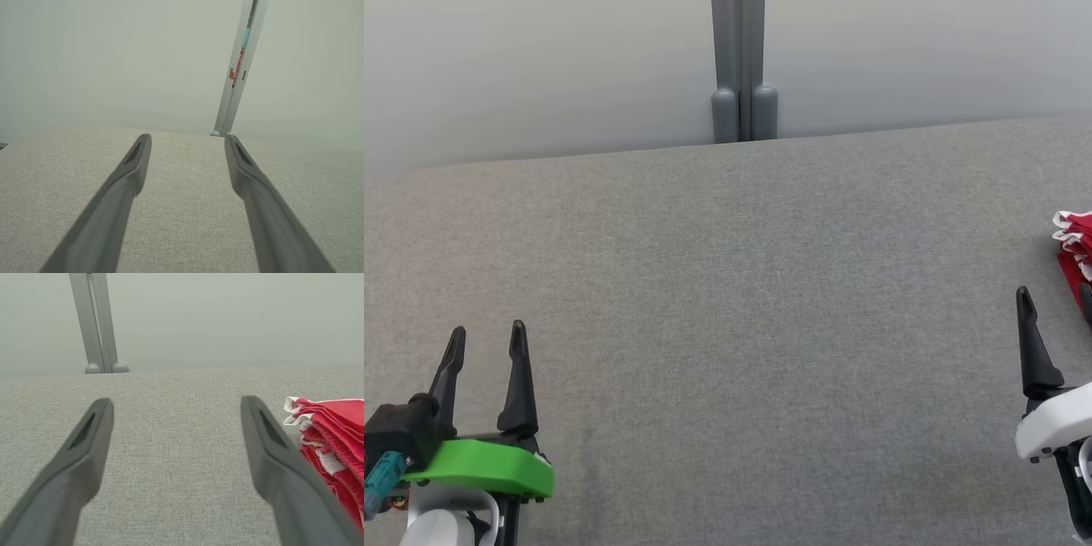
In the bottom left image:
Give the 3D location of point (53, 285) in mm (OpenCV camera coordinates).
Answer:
(-280, -267, 656)

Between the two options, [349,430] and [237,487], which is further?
[237,487]

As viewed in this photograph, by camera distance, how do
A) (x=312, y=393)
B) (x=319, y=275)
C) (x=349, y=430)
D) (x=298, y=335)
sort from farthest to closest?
(x=298, y=335) → (x=319, y=275) → (x=312, y=393) → (x=349, y=430)

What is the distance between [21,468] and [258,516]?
0.217 metres

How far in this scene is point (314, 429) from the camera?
0.891ft

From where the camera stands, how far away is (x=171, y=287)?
2.198 feet

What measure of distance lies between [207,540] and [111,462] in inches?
4.45

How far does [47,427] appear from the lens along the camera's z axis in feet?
1.149

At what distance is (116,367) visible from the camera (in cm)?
77.3

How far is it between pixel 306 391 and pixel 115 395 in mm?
243

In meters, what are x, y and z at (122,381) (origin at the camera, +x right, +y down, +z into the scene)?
(-0.085, -0.040, 0.445)

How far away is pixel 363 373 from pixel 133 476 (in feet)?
1.212

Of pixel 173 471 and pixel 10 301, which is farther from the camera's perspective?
pixel 10 301

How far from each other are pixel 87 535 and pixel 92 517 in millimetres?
16

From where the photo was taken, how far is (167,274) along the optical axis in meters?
0.653

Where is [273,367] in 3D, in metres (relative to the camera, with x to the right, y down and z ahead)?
(0.135, -0.062, 0.476)

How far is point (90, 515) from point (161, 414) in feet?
0.475

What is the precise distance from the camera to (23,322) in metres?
0.700

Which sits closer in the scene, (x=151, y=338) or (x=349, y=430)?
(x=349, y=430)

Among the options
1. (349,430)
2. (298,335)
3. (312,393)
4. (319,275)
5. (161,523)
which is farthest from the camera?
(298,335)

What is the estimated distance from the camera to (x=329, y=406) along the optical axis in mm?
258

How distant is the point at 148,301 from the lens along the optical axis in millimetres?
686

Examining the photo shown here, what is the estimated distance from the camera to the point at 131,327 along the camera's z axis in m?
0.722
